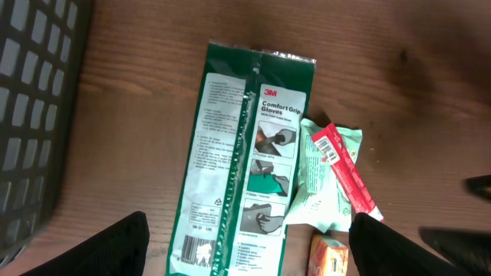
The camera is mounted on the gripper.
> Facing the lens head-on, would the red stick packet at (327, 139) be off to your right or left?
left
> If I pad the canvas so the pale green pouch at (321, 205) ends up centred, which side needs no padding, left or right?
left
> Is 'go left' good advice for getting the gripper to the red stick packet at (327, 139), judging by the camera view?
no
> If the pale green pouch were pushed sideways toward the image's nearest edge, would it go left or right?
right
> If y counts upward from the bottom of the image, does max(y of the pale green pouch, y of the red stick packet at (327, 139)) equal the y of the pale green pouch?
no
